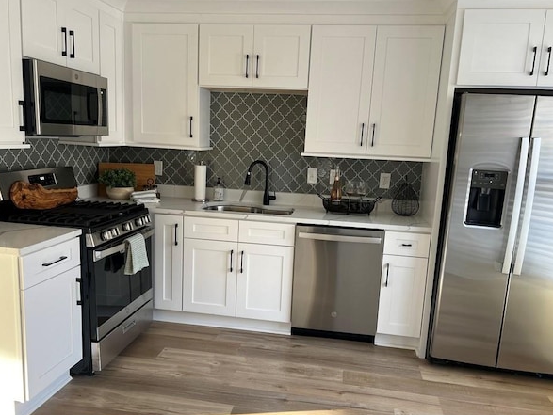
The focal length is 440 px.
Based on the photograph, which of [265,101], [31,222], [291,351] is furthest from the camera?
[265,101]

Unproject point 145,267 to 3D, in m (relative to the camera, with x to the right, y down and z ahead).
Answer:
(-0.91, 0.42, 3.04)

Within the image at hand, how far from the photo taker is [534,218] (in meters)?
2.63

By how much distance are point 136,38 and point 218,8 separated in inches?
26.3

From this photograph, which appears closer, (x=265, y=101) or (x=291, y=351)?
(x=291, y=351)

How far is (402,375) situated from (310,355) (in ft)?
1.99

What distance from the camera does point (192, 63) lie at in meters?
3.30

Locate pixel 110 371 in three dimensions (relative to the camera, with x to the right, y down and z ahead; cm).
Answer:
(-101, 100, 267)

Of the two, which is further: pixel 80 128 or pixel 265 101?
pixel 265 101

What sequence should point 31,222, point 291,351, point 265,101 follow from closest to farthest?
point 31,222 < point 291,351 < point 265,101

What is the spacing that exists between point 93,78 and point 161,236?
1178 mm

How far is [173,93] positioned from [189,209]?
0.90 meters

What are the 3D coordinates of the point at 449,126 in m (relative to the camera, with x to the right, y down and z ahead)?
(1.10, -0.52, 2.81)

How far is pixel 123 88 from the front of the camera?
134 inches

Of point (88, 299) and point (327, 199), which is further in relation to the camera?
point (327, 199)

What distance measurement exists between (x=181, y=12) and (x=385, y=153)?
5.97 ft

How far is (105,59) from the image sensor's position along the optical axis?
3.13 meters

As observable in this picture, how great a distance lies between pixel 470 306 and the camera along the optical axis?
9.18ft

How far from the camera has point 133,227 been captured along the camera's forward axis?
9.41ft

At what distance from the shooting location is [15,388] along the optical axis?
210 centimetres

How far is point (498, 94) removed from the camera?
8.51 ft

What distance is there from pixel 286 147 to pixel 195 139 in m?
0.75

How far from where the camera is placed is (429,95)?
121 inches
